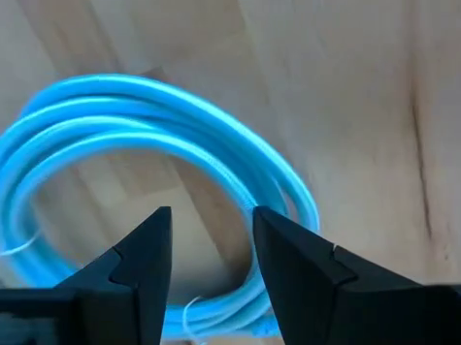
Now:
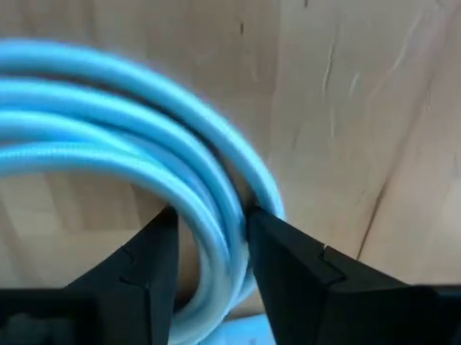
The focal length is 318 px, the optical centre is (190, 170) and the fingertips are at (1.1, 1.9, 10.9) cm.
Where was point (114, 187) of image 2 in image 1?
[155, 157]
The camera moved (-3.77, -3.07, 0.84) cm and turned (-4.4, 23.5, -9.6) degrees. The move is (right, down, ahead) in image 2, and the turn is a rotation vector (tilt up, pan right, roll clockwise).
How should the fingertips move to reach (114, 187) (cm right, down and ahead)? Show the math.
Same point in image 1: (155, 157)
Lens distortion: small
With the camera's turn undone = (155, 157) rotated by (4.4, -23.5, 9.6) degrees = (13, 110)
Disparity in x = 13 - 114 = -101 px
Pixels from centre = 13 - 190 = -177 px
Depth = (focal length · move right - pixels from centre · move ahead) / disparity = (318 · (-3.77) - (-177) · 0.84) / (-101) = (-1198.86 - (-148.68)) / (-101) = -1050.18 / (-101) = 10.4 cm
Right of the camera = (x - centre x) · depth / focal length = (114 - 190) · 10.4 / 318 = -2.5 cm
Down from the camera = (y - centre y) · depth / focal length = (187 - 170) · 10.4 / 318 = 0.6 cm
From the fingertips = (right, down, depth) - fingertips = (-2.5, 0.6, 10.4) - (1.1, 1.9, 10.9) = (-3.6, -1.3, -0.5) cm
Is that point where the fingertips would close? maybe
